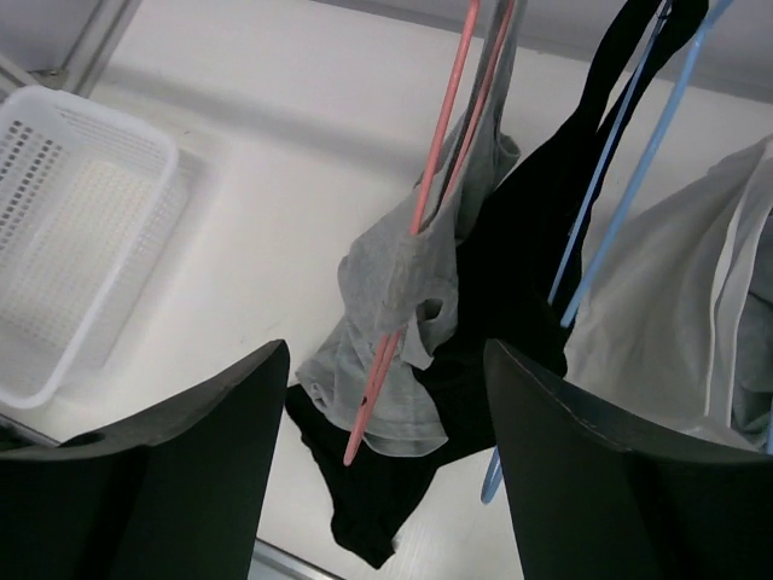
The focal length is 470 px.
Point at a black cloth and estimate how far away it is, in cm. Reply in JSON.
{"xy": [522, 256], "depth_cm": 36.1}
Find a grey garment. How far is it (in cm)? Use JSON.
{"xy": [753, 393], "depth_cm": 41.6}
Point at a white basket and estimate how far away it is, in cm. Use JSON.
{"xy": [92, 196], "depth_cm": 66.3}
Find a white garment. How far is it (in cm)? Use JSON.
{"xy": [650, 347], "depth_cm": 42.3}
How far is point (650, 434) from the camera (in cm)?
7.7
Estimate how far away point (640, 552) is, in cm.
6.2
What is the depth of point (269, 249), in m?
0.620
